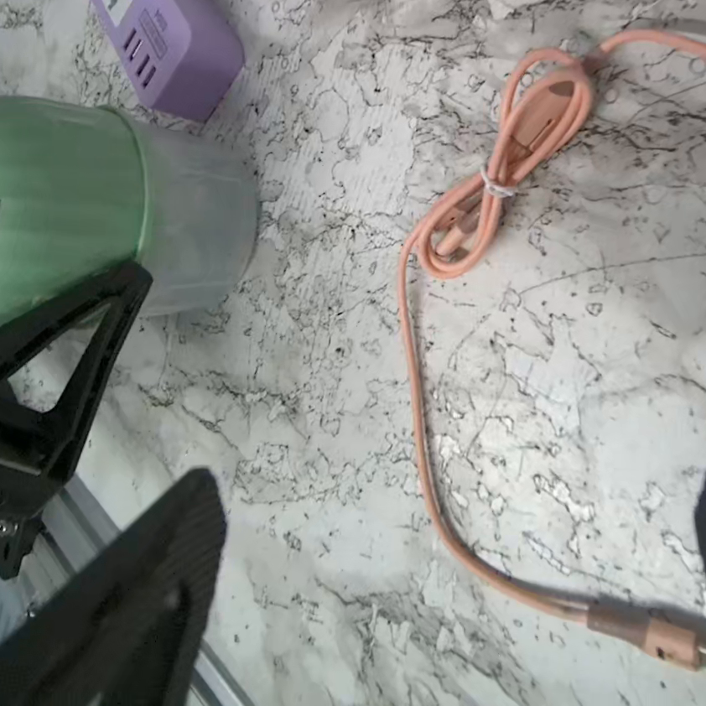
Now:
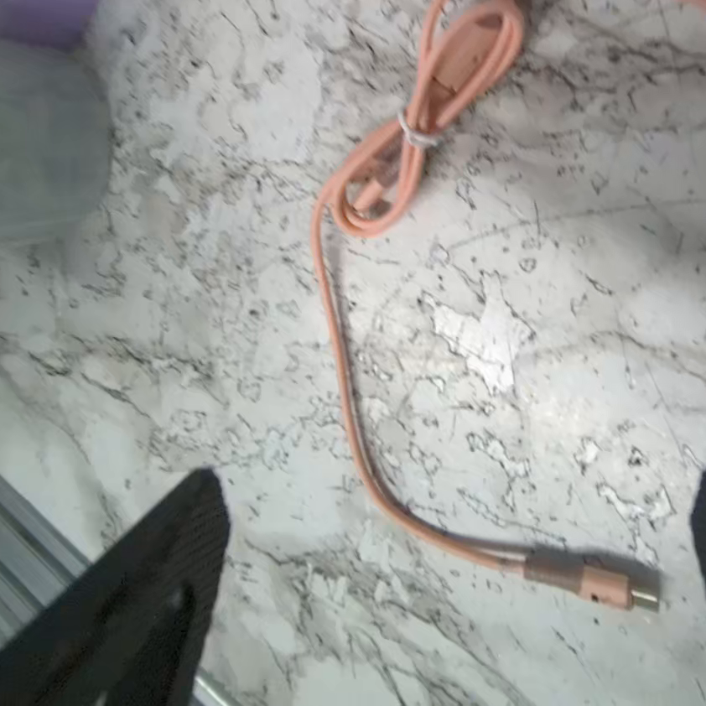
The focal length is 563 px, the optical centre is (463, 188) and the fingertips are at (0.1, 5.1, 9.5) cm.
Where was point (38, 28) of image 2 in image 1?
[184, 102]
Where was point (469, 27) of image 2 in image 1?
[543, 93]
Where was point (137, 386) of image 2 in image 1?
[229, 418]
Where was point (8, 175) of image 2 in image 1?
[182, 230]
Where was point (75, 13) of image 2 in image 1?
[213, 90]
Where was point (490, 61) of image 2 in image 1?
[562, 123]
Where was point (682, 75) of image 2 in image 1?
out of view
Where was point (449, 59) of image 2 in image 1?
[526, 121]
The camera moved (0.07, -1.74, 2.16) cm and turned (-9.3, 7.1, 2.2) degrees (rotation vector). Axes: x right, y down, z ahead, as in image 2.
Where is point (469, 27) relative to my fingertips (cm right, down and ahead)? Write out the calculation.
Same point in image 1: (543, 93)
Lens distortion: small, but non-square pixels can throw off triangulation
Depth ≈ 16.3 cm
Right of the camera ≈ 0.2 cm
Down from the camera ≈ -4.3 cm
Offset = (right, down, depth) - fingertips = (0.2, -4.3, 16.3) - (0.1, 5.1, 9.5) = (0.1, -9.4, 6.8) cm
Between the fingers? no
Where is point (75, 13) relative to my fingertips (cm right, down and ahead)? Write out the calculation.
Same point in image 1: (213, 90)
Lens distortion: small, but non-square pixels can throw off triangulation
Depth ≈ 25.1 cm
Right of the camera ≈ -17.3 cm
Down from the camera ≈ -7.2 cm
Offset = (right, down, depth) - fingertips = (-17.3, -7.2, 25.1) - (0.1, 5.1, 9.5) = (-17.4, -12.3, 15.6) cm
Between the fingers? no
